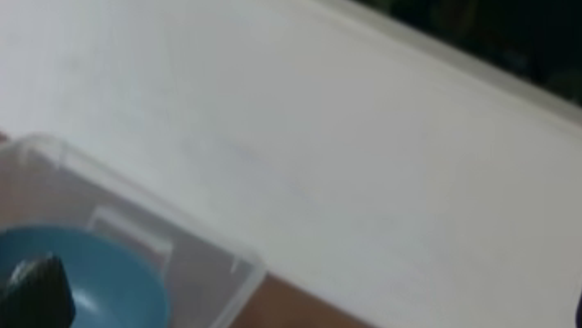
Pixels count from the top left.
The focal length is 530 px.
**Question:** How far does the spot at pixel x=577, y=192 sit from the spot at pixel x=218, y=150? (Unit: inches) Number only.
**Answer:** 18.2

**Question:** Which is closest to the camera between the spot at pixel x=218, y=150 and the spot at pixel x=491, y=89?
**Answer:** spot at pixel x=491, y=89

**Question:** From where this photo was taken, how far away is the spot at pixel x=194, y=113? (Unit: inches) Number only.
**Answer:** 28.4

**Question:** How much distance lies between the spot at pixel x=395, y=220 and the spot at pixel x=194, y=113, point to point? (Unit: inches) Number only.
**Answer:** 11.9

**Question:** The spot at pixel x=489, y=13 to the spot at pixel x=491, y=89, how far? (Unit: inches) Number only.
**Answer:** 5.7

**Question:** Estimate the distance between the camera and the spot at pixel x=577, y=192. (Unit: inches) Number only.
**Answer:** 25.3

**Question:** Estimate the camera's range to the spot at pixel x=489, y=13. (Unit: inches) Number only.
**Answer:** 27.8

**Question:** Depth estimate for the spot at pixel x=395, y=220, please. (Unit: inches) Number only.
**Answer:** 27.7

